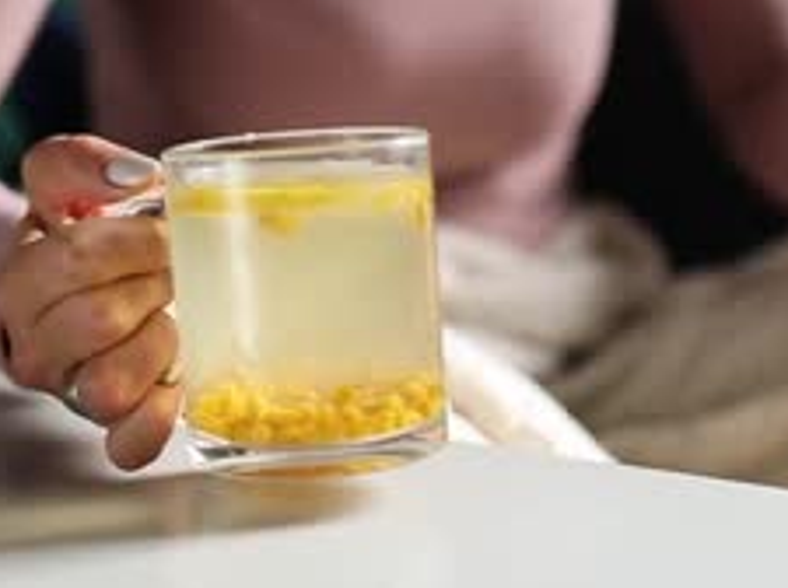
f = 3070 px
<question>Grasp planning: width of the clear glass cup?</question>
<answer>7 centimetres</answer>
